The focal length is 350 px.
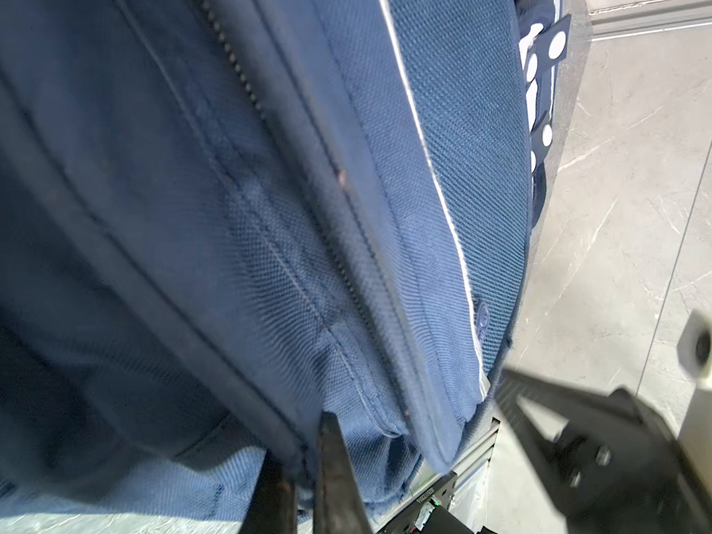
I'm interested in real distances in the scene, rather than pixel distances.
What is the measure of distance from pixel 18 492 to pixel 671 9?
0.894m

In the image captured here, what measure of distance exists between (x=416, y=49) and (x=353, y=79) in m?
0.035

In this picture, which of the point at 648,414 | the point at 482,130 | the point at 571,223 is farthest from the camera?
the point at 571,223

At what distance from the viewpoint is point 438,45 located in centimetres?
10.2

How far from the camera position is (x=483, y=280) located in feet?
0.487

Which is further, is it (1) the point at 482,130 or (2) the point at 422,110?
(1) the point at 482,130

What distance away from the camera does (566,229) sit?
2.360ft

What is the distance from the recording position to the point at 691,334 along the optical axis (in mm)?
236

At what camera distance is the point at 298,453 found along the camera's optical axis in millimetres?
86

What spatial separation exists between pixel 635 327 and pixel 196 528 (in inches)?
28.59

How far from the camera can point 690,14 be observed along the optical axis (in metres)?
0.597

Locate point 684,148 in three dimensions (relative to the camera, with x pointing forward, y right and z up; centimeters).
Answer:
(62.7, 52.0, 18.1)

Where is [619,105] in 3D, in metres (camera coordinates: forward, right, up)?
(0.668, 0.458, 0.270)

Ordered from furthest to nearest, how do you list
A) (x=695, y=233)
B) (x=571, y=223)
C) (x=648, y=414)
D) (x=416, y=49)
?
(x=571, y=223) → (x=695, y=233) → (x=648, y=414) → (x=416, y=49)

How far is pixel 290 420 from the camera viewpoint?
87 millimetres

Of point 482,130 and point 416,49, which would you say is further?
point 482,130

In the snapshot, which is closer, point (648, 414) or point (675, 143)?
point (648, 414)

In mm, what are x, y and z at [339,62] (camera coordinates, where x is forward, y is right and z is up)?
(69, -4, 39)

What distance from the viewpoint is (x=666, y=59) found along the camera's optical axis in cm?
63.0

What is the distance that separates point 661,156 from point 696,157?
40 mm

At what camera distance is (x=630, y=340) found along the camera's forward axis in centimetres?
67.2

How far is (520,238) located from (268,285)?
121 millimetres

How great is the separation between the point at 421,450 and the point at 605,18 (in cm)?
80.3
